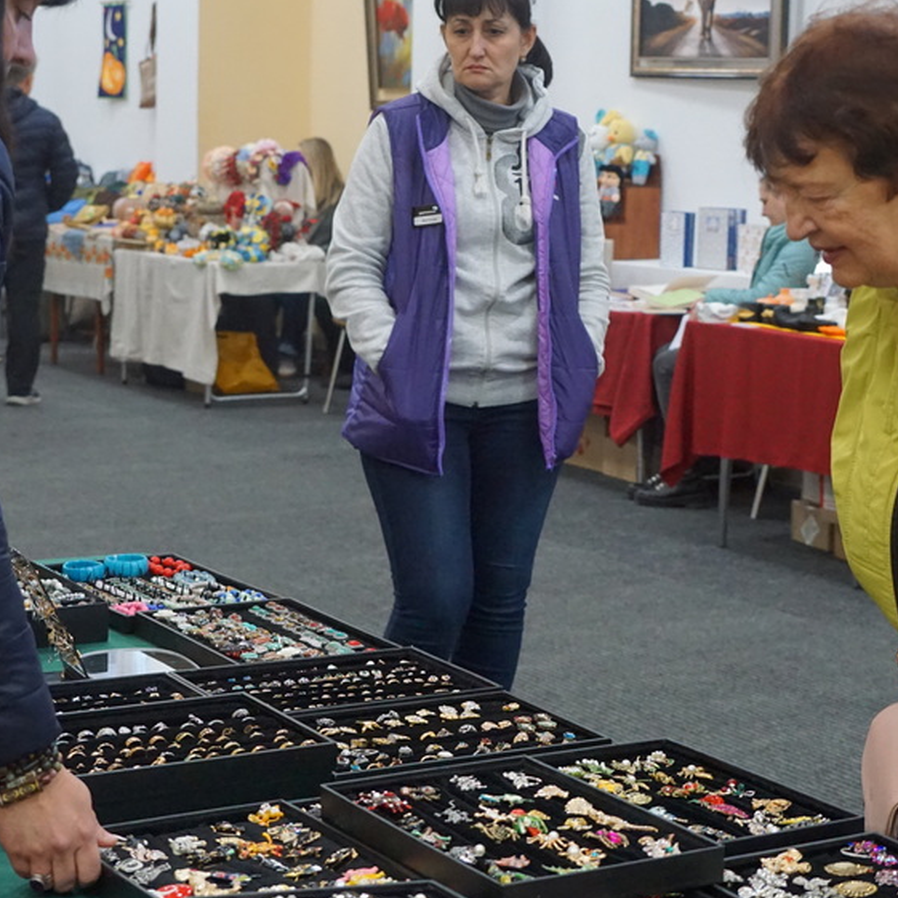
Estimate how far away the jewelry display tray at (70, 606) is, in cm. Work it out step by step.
Opposite edges: (40, 565), (41, 648)
Physical span ≈ 11.9 cm
Span in the image = sqrt((41 - 40)^2 + (648 - 565)^2) = 83 px
Focal length ≈ 1800 px
Depth = focal length * physical span / span in the image = 1800 * 11.9 / 83 = 258.1 cm
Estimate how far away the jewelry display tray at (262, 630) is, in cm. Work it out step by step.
Opposite edges: (140, 615), (387, 645)
Physical span ≈ 35.3 cm
Span in the image = sqrt((387 - 140)^2 + (645 - 615)^2) = 249 px
Depth = focal length * physical span / span in the image = 1800 * 35.3 / 249 = 255.2 cm
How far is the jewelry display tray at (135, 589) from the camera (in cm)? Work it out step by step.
Opposite edges: (49, 593), (268, 595)
Physical span ≈ 32.4 cm
Span in the image = sqrt((268 - 49)^2 + (595 - 593)^2) = 219 px
Depth = focal length * physical span / span in the image = 1800 * 32.4 / 219 = 266.3 cm
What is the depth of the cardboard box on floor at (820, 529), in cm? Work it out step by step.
Opposite edges: (792, 501), (842, 560)
Physical span ≈ 26.1 cm
Span in the image = sqrt((842 - 792)^2 + (560 - 501)^2) = 77 px
Depth = focal length * physical span / span in the image = 1800 * 26.1 / 77 = 610.1 cm
